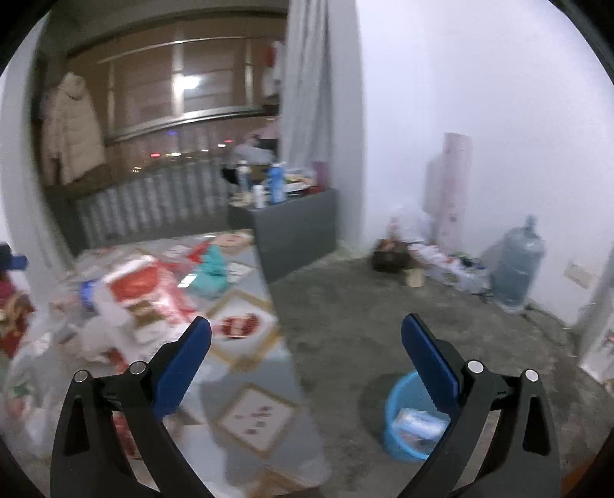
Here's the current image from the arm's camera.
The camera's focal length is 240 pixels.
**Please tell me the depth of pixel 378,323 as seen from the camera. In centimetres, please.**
Around 92.7 cm

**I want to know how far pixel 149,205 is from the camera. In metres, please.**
Around 2.012 m

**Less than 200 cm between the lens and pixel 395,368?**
Yes

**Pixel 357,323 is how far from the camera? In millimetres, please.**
Around 937 mm

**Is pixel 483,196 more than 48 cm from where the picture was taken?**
Yes

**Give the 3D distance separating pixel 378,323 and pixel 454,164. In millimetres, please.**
Around 946 mm

